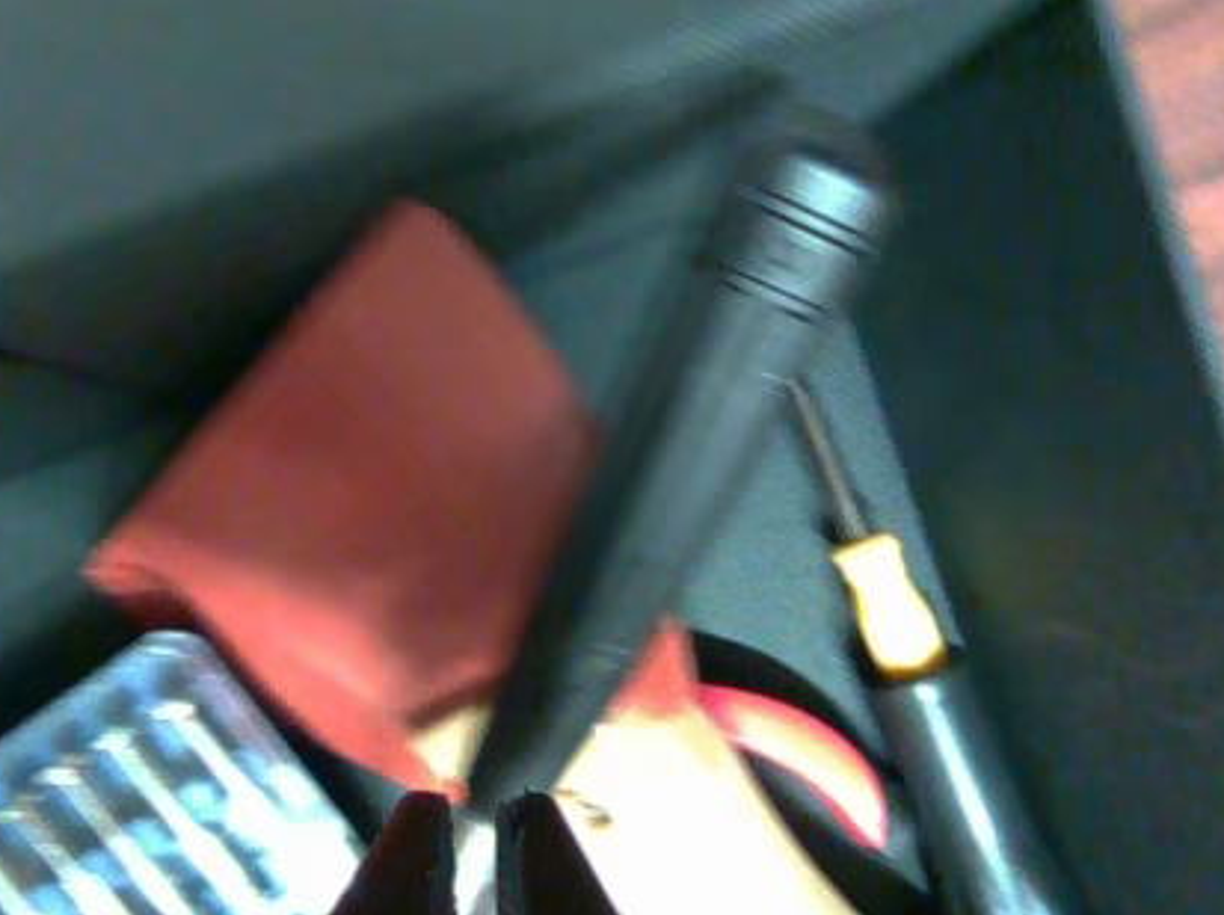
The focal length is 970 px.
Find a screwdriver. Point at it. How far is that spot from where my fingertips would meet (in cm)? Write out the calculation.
Where the fingertips would meet: pixel (474, 845), depth ~ 9.5 cm
Screwdriver: pixel (988, 860), depth ~ 15.9 cm
Forward = object depth - fingertip depth = 15.9 - 9.5 = 6.4 cm
Right of the fingertips ~ 8.5 cm
Down from the fingertips ~ 2.5 cm
Distance = sqrt(forward**2 + right**2 + down**2) = sqrt(6.4**2 + 8.5**2 + 2.5**2) = 10.9 cm
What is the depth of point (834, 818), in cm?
16.8
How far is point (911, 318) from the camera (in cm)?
15.0
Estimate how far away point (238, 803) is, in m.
0.147
